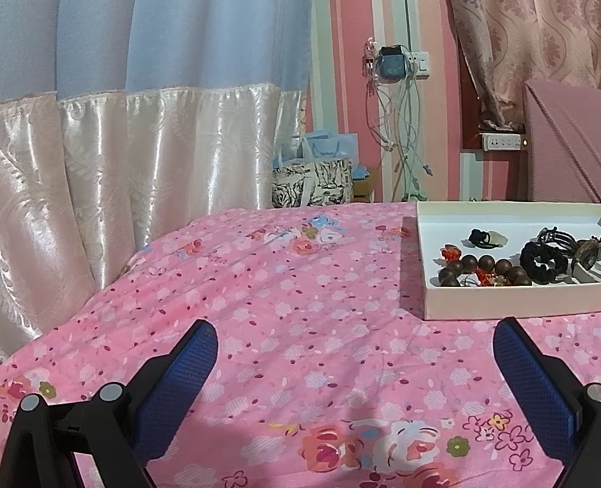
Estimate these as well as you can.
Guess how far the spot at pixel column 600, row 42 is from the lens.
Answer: 69.1 cm
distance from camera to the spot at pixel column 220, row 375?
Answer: 23.0 cm
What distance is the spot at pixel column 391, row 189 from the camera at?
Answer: 117.4 cm
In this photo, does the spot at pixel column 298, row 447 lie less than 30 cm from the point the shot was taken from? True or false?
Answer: true
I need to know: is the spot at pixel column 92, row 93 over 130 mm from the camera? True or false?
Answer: true
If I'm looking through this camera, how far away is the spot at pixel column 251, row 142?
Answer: 65.3 cm
